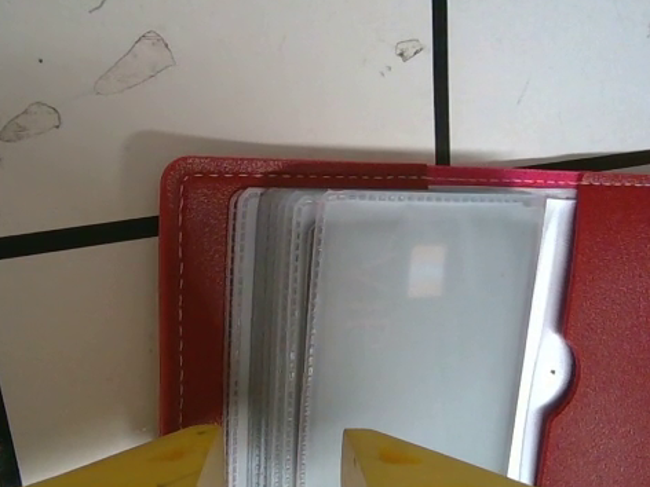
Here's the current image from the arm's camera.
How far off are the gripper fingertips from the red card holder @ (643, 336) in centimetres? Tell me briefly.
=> That's about 11.0cm.
